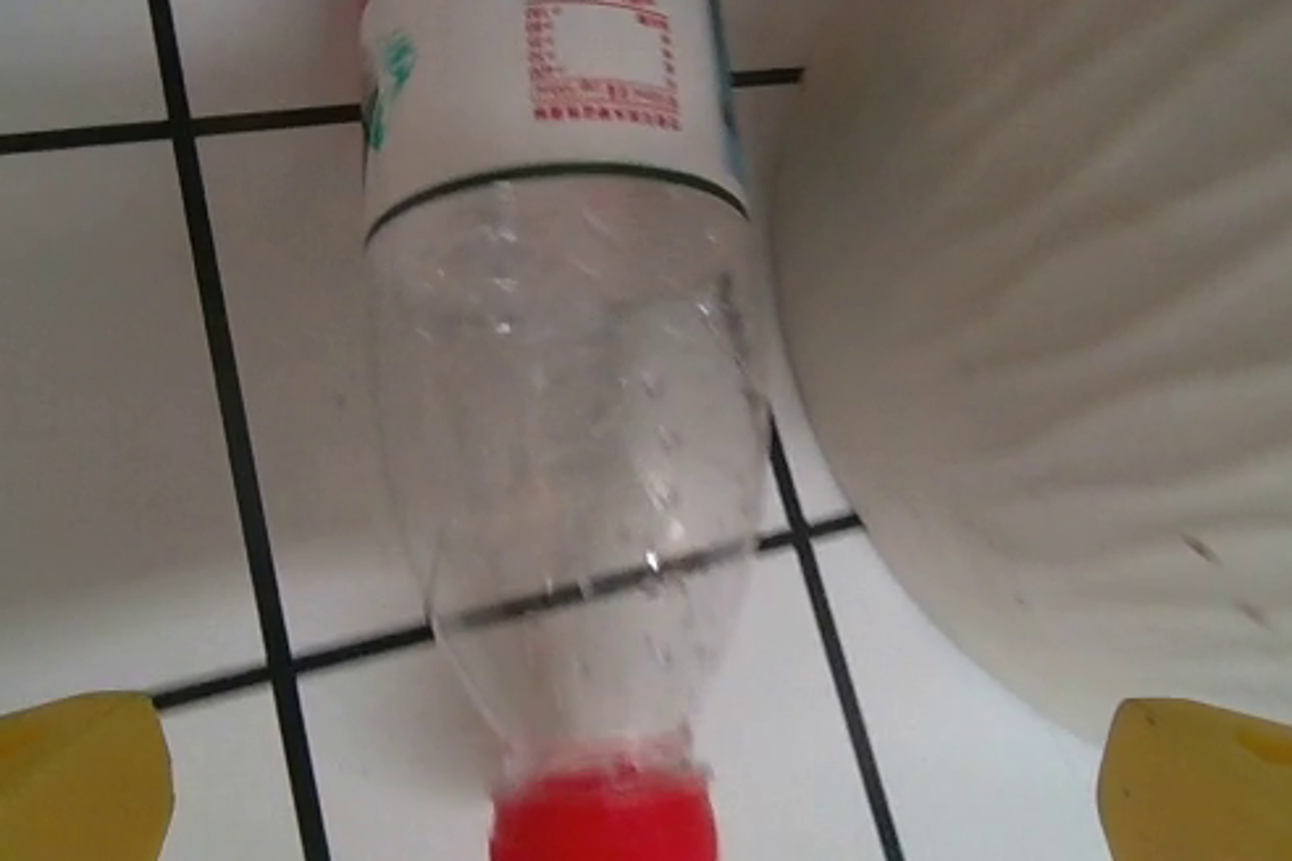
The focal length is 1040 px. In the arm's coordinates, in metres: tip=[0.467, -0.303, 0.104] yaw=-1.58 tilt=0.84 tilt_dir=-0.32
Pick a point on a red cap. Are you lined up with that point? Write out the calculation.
Red cap: pixel (605, 851)
Going straight down, the gripper lands at: (503, 737)
Gap right in the image ≈ 0.013 m
Gap up in the image ≈ -0.015 m
Image right, in the arm's axes = (cos(yaw), sin(yaw)) = (cos(-1.58), sin(-1.58)) = (-0.009, -1.000)
Image up, in the arm's axes = (-sin(yaw), cos(yaw)) = (1.000, -0.009)
Move = gap right * image right + gap up * image up = 0.013 * (-0.009, -1.000) + (-0.015) * (1.000, -0.009) = (-0.015, -0.013) m
Goal = tip + move = (0.467, -0.303) + (-0.015, -0.013) = (0.452, -0.316) m
Distance to move = sqrt((-0.015)^2 + (-0.013)^2) = 0.01985 m
Lined up (within 0.02 m)? 0.01985 < 0.02, so yes
